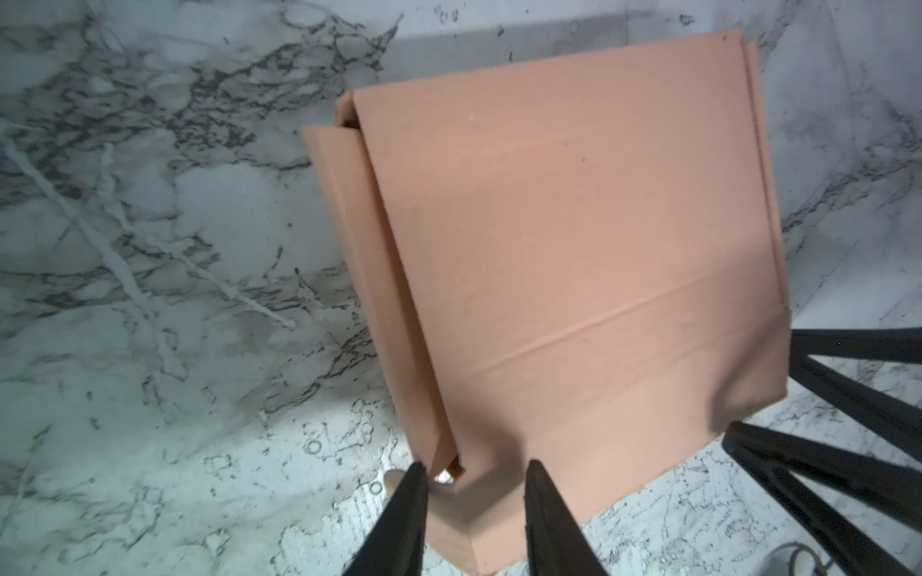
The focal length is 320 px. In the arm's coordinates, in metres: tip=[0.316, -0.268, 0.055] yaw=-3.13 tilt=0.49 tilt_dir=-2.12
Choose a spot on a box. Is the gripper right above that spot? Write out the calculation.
Box: pixel (552, 198)
Where the gripper would land: (472, 481)
Error right in the picture ≈ 0.026 m
Error up in the picture ≈ 0.079 m
Picture right, in the arm's axes = (cos(yaw), sin(yaw)) = (cos(-3.13), sin(-3.13)) = (-1.000, -0.012)
Picture up, in the arm's axes = (-sin(yaw), cos(yaw)) = (0.012, -1.000)
Move = error right × picture right + error up × picture up = 0.026 × (-1.000, -0.012) + 0.079 × (0.012, -1.000) = (-0.025, -0.079) m
Goal = tip + move = (0.316, -0.268) + (-0.025, -0.079) = (0.291, -0.347) m
Distance to move = √((-0.025)² + (-0.079)²) = 0.083 m
Lined up (within 0.02 m)? 0.083 ≥ 0.02, so no
